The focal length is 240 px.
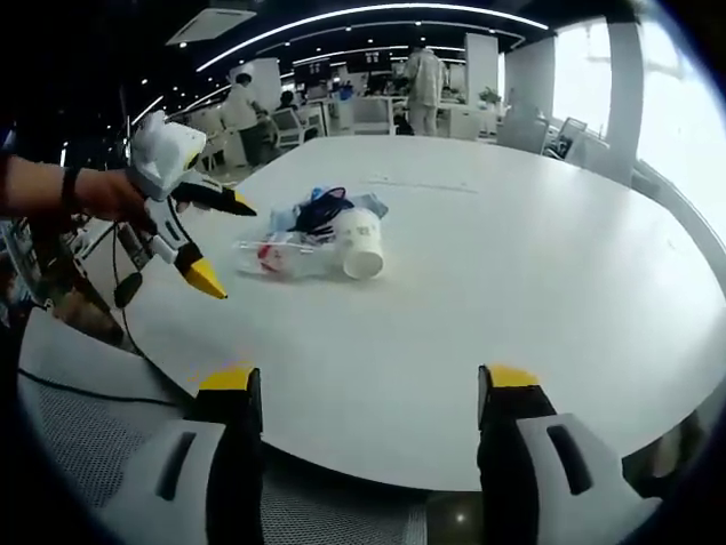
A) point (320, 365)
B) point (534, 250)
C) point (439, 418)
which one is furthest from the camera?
point (534, 250)

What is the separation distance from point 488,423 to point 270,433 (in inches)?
7.96

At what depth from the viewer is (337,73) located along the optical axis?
2639 millimetres

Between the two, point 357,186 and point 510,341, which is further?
point 357,186

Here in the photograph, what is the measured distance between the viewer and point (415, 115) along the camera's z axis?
2140 millimetres

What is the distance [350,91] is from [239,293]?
3.898 meters

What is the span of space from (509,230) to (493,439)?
0.414 meters

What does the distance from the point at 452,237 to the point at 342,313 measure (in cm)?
22.4

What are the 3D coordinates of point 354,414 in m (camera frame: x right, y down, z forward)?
(-0.008, 0.132, 0.197)

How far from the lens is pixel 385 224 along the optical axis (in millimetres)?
424

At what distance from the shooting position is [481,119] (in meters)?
2.234

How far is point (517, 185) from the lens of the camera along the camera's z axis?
1.746 feet

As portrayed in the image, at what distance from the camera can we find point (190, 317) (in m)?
0.297

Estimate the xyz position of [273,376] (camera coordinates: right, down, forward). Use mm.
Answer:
(-96, 112, 230)

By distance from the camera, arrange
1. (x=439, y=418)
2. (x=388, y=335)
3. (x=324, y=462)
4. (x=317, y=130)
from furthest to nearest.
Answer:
1. (x=317, y=130)
2. (x=388, y=335)
3. (x=439, y=418)
4. (x=324, y=462)

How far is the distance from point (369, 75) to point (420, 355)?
3273mm

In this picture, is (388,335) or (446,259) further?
(446,259)

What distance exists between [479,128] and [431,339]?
10.043 feet

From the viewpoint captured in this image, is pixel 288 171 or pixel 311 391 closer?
pixel 311 391

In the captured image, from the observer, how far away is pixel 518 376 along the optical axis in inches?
3.35

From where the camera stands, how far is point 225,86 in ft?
11.252

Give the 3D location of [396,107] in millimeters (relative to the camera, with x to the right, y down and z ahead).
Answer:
(347, -1755, 2130)

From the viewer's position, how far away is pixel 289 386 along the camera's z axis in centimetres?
22.1
